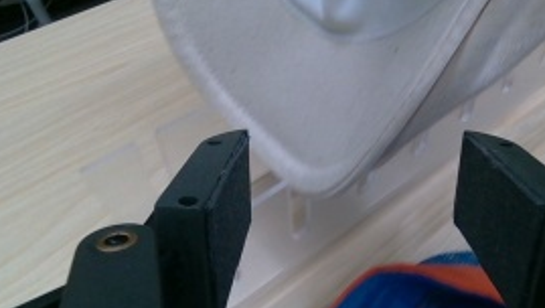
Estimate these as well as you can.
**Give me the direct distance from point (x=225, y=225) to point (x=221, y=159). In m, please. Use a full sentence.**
Measured point to point, point (x=225, y=225) and point (x=221, y=159) are 0.016 m apart.

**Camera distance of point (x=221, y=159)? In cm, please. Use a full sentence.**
The camera sees point (x=221, y=159) at a depth of 9.5 cm.

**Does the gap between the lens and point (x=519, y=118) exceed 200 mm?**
Yes.

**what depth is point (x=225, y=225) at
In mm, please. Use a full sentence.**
From the viewpoint of this photo, point (x=225, y=225) is 86 mm away.

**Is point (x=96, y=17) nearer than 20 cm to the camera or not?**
No.

